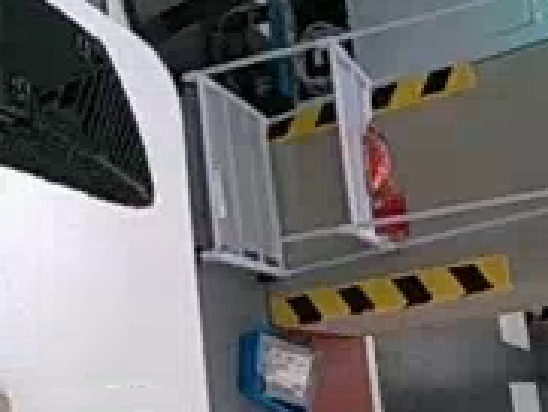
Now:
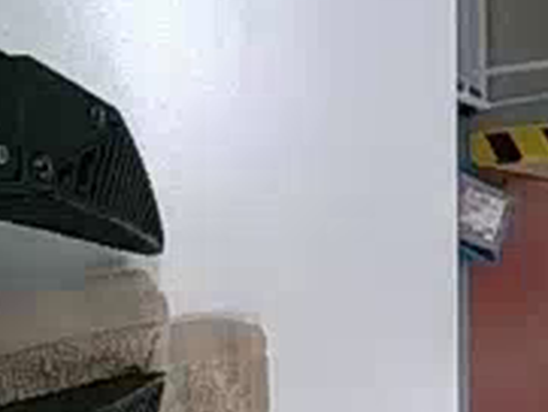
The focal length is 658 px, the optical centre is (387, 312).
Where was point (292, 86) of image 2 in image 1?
[27, 212]
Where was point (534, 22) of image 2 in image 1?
[317, 200]
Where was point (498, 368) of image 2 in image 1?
out of view
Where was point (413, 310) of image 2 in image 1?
[159, 400]
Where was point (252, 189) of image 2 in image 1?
out of view
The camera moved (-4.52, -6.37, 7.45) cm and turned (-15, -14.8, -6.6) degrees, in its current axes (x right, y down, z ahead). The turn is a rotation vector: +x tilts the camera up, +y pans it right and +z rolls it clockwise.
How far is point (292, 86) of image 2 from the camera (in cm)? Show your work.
In image 1: (27, 212)
Lens distortion: small
With the camera's turn undone = (27, 212) rotated by (15, 14.8, 6.6) degrees = (228, 12)
Parallax in y = 12 − 86 = -74 px
Pixels from centre = 12 − 312 = -300 px
Depth = (focal length × move down − pixels from centre × move ahead) / parallax = (658 × (-6.37) − (-300) × 7.45) / (-74) = (-4191.46 − (-2235)) / (-74) = -1956.46 / (-74) = 26.4 cm
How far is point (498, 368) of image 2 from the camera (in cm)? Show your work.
In image 1: out of view, so can't triangulate
Depth by eye ≈ 238.1 cm
